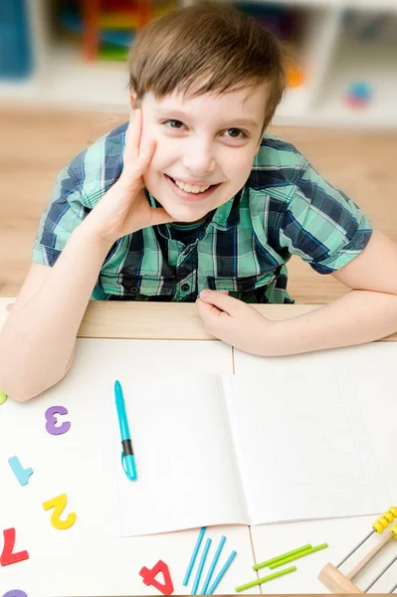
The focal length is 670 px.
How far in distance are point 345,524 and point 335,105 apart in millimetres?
1981

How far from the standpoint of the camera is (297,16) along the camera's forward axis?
233cm

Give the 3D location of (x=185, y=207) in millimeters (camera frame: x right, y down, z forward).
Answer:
(-16, -109, 802)

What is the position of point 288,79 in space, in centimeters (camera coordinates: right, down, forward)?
(11, -27, 84)

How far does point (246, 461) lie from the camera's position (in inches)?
28.9

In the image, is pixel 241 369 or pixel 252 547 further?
pixel 241 369

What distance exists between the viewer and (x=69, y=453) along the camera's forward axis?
2.35ft

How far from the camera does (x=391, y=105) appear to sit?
95.2 inches

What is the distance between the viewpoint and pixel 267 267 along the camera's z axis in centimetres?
101

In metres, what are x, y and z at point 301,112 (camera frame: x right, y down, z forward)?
(0.37, -0.66, 2.37)

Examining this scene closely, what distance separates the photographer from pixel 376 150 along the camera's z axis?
2.28 meters

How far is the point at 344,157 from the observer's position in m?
2.22

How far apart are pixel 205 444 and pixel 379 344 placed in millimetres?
303

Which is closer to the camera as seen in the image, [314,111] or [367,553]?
[367,553]

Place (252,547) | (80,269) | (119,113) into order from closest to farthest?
1. (252,547)
2. (80,269)
3. (119,113)

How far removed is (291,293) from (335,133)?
37.1 inches

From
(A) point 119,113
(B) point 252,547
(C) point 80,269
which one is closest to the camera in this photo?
(B) point 252,547

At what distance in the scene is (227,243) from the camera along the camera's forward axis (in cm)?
95

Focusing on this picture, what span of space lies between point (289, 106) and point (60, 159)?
838 mm

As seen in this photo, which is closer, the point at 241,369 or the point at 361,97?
the point at 241,369

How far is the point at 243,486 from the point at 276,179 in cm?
40

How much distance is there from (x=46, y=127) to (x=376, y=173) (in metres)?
1.10

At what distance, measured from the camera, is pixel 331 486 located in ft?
2.37
